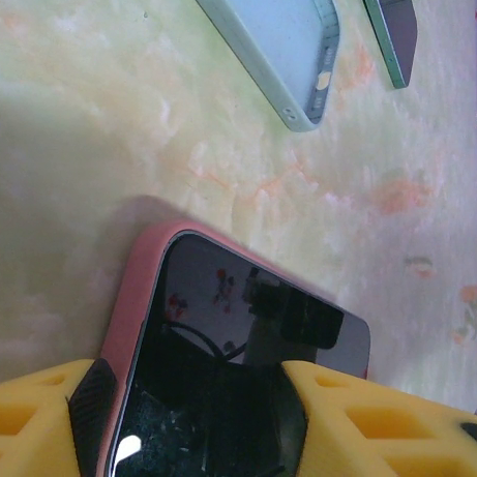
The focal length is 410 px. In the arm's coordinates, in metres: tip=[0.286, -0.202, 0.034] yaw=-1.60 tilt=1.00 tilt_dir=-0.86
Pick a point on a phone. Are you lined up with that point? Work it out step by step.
Phone: at (207, 324)
Where the gripper would land if lowered vertically: (157, 348)
Gap right in the picture ≈ 0.019 m
Gap up in the picture ≈ 0.005 m
Picture right, in the arm's axes = (cos(yaw), sin(yaw)) = (cos(-1.60), sin(-1.60)) = (-0.029, -1.000)
Picture up, in the arm's axes = (-sin(yaw), cos(yaw)) = (1.000, -0.029)
Move = gap right × picture right + gap up × picture up = 0.019 × (-0.029, -1.000) + 0.005 × (1.000, -0.029) = (0.004, -0.019) m
New position = tip + move = (0.286, -0.202) + (0.004, -0.019) = (0.290, -0.221) m
Length of the move = √(0.004² + (-0.019)²) = 0.019 m
Lined up (within 0.02 m)? 0.019 < 0.02, so yes
